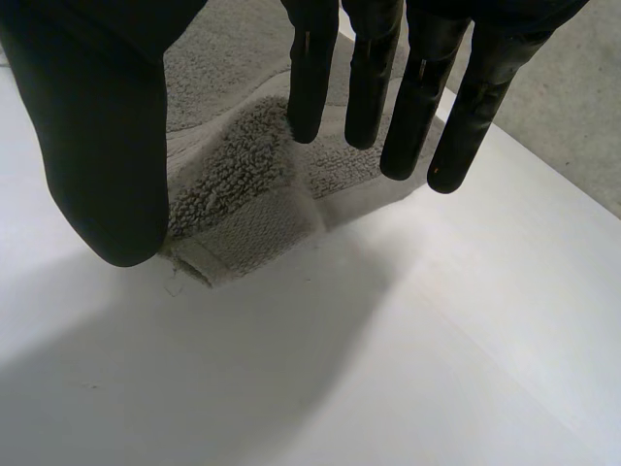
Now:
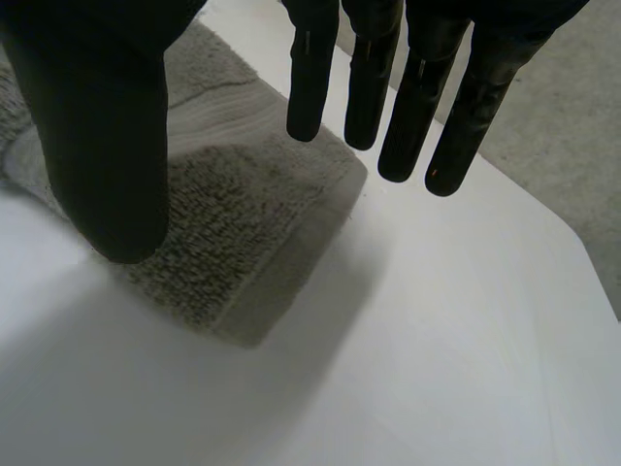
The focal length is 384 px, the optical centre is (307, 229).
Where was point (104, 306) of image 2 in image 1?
[374, 308]
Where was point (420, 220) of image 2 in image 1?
[559, 262]
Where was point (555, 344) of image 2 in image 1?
out of view
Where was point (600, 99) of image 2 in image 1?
out of view
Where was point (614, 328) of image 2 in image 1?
out of view
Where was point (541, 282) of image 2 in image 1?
out of view
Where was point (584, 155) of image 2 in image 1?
out of view
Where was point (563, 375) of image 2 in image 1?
out of view
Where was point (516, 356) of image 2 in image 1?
out of view
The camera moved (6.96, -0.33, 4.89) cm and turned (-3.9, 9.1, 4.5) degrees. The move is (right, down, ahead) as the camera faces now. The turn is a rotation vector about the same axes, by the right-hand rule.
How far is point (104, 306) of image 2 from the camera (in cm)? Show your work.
In image 1: (374, 308)
Lens distortion: small
Corrected for the turn = (374, 308) rotated by (3.9, -9.1, -4.5) degrees = (317, 277)
Shift in x = 317 - 104 = 213 px
Pixels from centre = 317 - 307 = 10 px
Depth = (focal length * move right - pixels from centre * move ahead) / shift = (384 * 6.96 - 10 * 4.89) / 213 = (2672.64 - 48.9) / 213 = 2623.74 / 213 = 12.3 cm
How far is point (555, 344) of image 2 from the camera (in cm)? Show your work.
In image 1: out of view, so can't triangulate
Estimated depth ~ 27.4 cm
